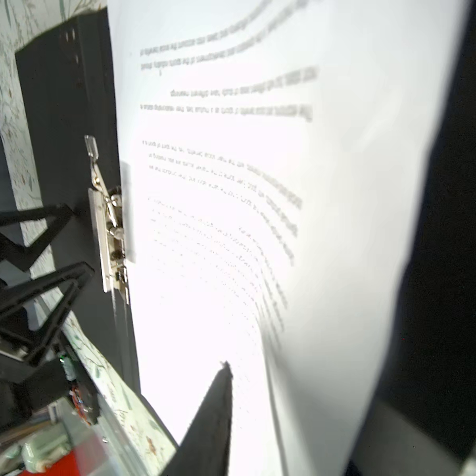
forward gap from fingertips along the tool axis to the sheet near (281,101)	33 mm
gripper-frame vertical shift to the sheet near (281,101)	up 84 mm
